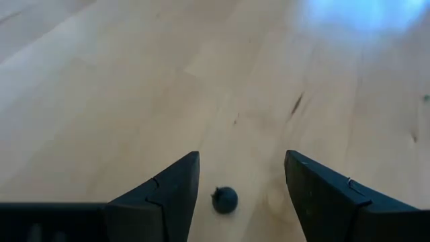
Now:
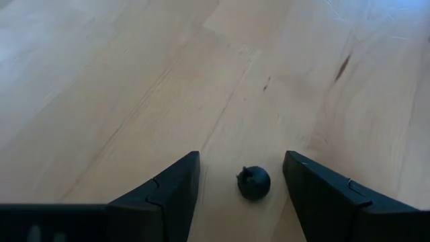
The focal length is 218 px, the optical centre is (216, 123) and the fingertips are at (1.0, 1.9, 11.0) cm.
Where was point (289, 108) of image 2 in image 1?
[254, 139]
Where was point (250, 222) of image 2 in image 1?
[222, 231]
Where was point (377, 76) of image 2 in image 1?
[323, 112]
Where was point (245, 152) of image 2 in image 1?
[219, 176]
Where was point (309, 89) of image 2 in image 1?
[270, 123]
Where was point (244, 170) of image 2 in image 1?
[217, 190]
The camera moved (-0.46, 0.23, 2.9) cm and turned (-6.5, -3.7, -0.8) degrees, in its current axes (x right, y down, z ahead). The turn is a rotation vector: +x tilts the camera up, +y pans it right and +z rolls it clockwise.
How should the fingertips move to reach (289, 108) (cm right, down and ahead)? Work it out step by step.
Match in image 1: (254, 139)
Lens distortion: small
Without the rotation = (254, 139) rotated by (6.5, 3.7, 0.8) degrees = (269, 115)
Parallax in x = 269 - 289 = -20 px
Pixels from centre = 269 - 216 = 53 px
Depth = (focal length · move right - pixels from centre · move ahead) / parallax = (218 · (-0.46) - 53 · 2.9) / (-20) = (-100.28 - 153.7) / (-20) = -253.98 / (-20) = 12.7 cm
Right of the camera = (x - centre x) · depth / focal length = (289 - 216) · 12.7 / 218 = 4.3 cm
Down from the camera = (y - centre y) · depth / focal length = (108 - 123) · 12.7 / 218 = -0.9 cm
From the fingertips = (right, down, depth) - fingertips = (4.3, -0.9, 12.7) - (1.0, 1.9, 11.0) = (3.3, -2.8, 1.7) cm
Would closing now pinch that exact spot? no
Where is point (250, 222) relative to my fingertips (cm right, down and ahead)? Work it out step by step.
Match in image 1: (222, 231)
Lens distortion: small
Without the rotation = (222, 231) rotated by (6.5, 3.7, 0.8) degrees = (234, 202)
Parallax in y = 202 - 222 = -20 px
Pixels from centre = 202 - 123 = 79 px
Depth = (focal length · move down - pixels from centre · move ahead) / parallax = (218 · 0.23 - 79 · 2.9) / (-20) = (50.14 - 229.1) / (-20) = -178.96 / (-20) = 8.9 cm
Right of the camera = (x - centre x) · depth / focal length = (250 - 216) · 8.9 / 218 = 1.4 cm
Down from the camera = (y - centre y) · depth / focal length = (222 - 123) · 8.9 / 218 = 4.0 cm
From the fingertips = (right, down, depth) - fingertips = (1.4, 4.0, 8.9) - (1.0, 1.9, 11.0) = (0.4, 2.1, -2.1) cm
Would closing now pinch that exact spot? maybe
